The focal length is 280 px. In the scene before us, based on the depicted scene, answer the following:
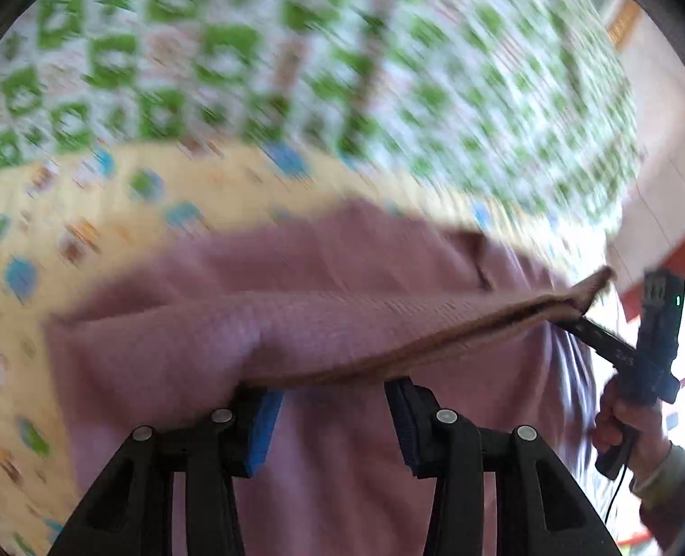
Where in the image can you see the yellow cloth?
(68,213)

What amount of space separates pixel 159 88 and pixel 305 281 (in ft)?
0.56

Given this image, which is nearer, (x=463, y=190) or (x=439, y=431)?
(x=439, y=431)

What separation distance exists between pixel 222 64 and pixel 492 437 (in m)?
0.23

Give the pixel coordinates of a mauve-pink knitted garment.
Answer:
(295, 295)

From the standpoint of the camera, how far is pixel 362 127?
0.687 feet

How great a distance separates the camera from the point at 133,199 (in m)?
0.13

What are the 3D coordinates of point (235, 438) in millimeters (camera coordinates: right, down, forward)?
(-31, 46, 66)

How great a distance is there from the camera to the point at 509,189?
0.32 m

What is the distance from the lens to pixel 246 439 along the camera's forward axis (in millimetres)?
66

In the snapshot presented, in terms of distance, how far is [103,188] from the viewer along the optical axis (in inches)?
4.92

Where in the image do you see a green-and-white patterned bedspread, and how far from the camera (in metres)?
[249,78], 0.146 metres

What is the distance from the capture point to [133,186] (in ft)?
0.44

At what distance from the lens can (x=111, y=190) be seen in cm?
12.8

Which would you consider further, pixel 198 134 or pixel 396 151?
pixel 396 151

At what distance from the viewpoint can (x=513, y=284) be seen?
240mm

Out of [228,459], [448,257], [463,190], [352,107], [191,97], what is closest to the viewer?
[228,459]

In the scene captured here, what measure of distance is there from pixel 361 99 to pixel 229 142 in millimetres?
104

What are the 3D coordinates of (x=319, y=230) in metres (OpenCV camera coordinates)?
(-0.015, -0.031, 0.177)

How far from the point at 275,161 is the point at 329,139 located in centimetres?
5.7
